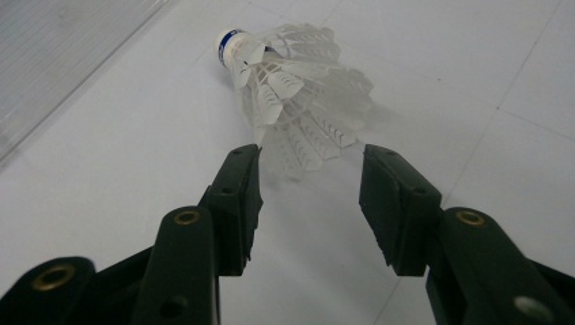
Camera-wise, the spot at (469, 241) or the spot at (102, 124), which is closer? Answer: The spot at (469, 241)
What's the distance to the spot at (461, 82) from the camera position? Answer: About 17.2 centimetres
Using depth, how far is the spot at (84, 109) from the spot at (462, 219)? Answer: About 23.6 centimetres
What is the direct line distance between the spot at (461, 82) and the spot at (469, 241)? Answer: About 14.0 centimetres
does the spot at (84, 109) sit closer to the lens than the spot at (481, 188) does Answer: Nope
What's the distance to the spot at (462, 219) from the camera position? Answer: About 7.0 centimetres
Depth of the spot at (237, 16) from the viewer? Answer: About 21.9 centimetres
